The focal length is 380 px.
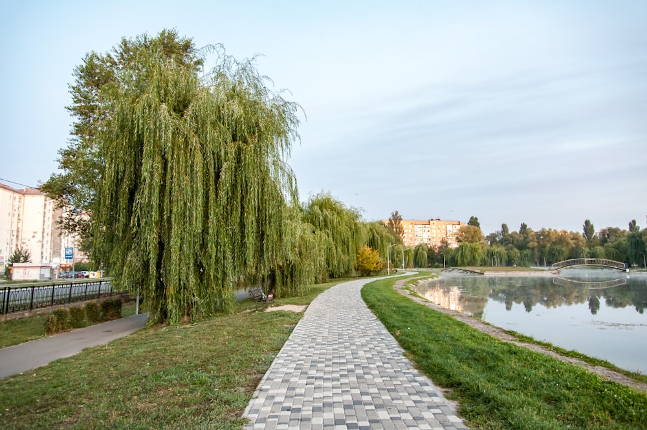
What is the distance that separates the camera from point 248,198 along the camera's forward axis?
10523 mm

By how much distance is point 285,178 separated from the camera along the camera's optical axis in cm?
1212

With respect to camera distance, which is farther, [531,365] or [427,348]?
[427,348]

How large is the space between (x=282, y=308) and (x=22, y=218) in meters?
82.7

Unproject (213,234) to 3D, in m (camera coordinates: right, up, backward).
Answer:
(-2.83, -0.50, -9.77)

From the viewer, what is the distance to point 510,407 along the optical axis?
3.80 m

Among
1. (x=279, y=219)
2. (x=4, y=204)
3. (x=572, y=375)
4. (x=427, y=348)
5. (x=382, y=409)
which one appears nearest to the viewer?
(x=382, y=409)

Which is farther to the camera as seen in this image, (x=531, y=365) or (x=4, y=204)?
(x=4, y=204)

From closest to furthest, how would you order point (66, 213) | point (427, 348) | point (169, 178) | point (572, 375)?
point (572, 375) → point (427, 348) → point (169, 178) → point (66, 213)

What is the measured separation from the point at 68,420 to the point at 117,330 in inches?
305

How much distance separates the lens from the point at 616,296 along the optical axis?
2444 centimetres

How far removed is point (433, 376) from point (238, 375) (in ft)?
8.66

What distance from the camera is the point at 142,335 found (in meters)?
8.98

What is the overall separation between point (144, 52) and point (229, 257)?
6333 millimetres

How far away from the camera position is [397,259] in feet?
176

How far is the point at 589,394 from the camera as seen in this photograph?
13.6 ft

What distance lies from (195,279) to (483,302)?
17.0 m

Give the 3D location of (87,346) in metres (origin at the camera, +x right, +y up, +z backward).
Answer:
(-5.15, -2.86, -8.29)

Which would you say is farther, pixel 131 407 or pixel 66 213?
pixel 66 213

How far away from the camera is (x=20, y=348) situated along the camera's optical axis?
8.17 m

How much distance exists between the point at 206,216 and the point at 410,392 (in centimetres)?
715

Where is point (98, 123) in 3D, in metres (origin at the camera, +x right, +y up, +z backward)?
(-6.50, 2.64, -10.99)

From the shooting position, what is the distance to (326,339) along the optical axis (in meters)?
7.88
